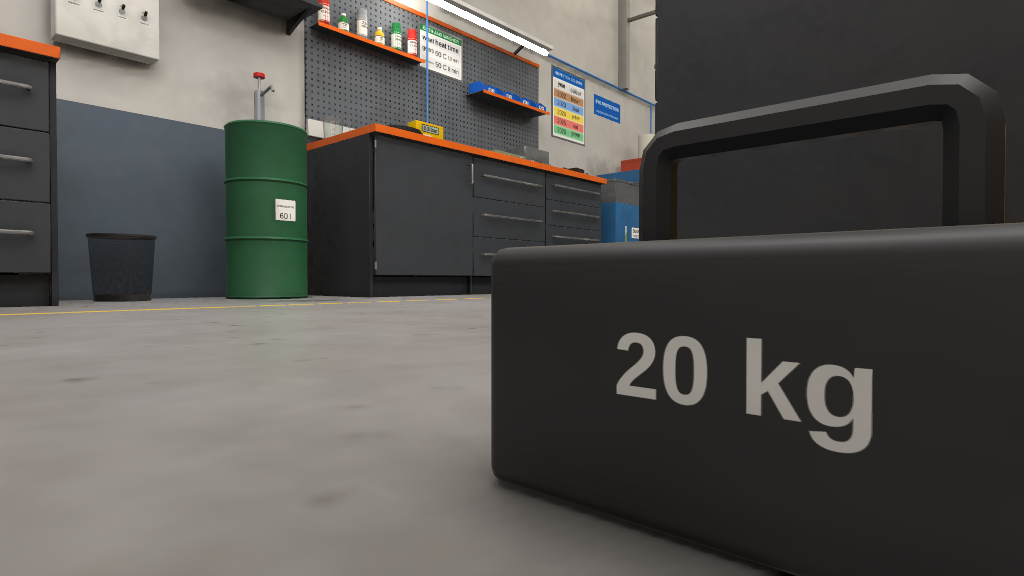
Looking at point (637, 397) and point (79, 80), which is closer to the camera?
point (637, 397)

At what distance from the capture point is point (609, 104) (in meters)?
5.959

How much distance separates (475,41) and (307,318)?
3.667m

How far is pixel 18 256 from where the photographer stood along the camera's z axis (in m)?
1.945

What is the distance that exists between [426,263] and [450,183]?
0.511 meters

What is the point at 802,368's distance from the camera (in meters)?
0.177

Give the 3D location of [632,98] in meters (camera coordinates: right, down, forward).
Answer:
(1.321, -2.078, 6.307)

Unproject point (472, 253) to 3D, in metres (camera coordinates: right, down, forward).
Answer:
(-0.243, -0.213, 3.544)

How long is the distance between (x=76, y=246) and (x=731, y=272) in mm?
3183

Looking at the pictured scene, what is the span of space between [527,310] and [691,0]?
3.793 feet

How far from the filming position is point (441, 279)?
342.3cm

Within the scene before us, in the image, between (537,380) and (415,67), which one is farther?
(415,67)

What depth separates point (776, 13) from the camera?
1.065 m

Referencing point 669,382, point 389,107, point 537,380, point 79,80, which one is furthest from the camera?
point 389,107

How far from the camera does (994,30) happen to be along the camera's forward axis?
86.1 centimetres

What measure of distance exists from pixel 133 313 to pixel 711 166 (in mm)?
1556

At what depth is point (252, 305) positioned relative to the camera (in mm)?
2099

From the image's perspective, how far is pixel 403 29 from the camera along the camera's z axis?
3956mm

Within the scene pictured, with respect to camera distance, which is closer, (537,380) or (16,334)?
(537,380)

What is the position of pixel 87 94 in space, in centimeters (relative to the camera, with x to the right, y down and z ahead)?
(-195.1, -88.9, 264.4)

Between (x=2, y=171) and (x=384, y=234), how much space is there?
1.533m

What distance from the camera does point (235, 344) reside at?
841 millimetres

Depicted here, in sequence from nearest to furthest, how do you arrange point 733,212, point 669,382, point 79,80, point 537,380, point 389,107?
point 669,382 < point 537,380 < point 733,212 < point 79,80 < point 389,107
